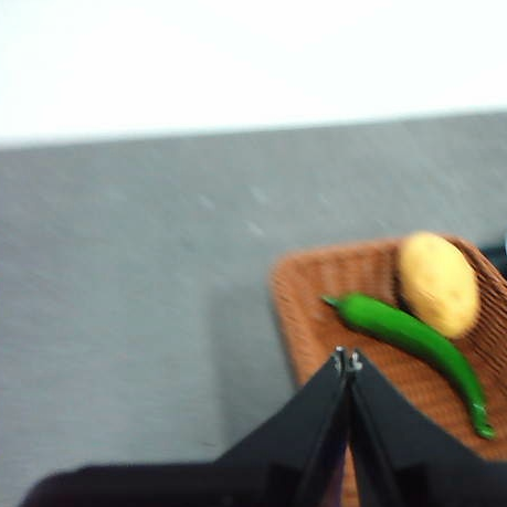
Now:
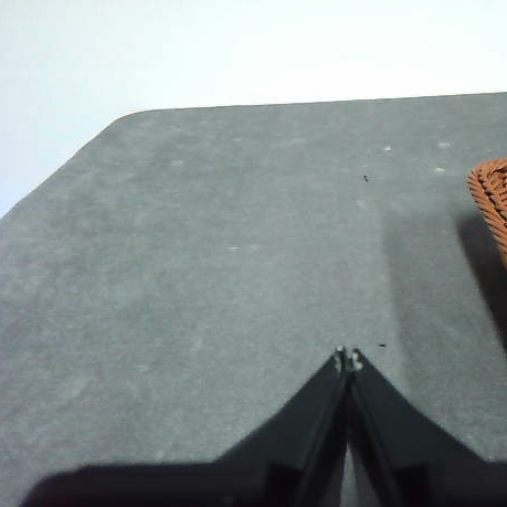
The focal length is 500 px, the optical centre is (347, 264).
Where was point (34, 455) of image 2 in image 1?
out of view
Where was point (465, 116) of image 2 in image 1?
[281, 158]
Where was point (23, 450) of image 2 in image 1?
out of view
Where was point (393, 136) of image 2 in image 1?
[213, 185]
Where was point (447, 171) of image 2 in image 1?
[263, 231]
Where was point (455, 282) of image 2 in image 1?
[267, 362]
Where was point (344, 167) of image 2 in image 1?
[165, 229]
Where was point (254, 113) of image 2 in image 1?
[63, 151]
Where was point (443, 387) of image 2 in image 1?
hidden
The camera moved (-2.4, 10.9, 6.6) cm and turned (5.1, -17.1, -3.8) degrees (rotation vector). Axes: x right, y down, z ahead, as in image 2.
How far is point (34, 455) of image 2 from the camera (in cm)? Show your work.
Same point in image 1: out of view, so can't triangulate
Depth: about 25.2 cm
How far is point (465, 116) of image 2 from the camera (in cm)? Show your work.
Same point in image 1: (281, 158)
Lens distortion: small
Without the rotation = (281, 158) rotated by (-5.1, 17.1, 3.8) degrees = (437, 204)
Shift in y = 204 - 116 = 88 px
Pixels from centre = 204 - 264 = -60 px
Depth = (focal length * move down - pixels from centre * move ahead) / shift = (500 * 10.9 - (-60) * 6.6) / 88 = (5450 - (-396)) / 88 = 5846 / 88 = 66.4 cm
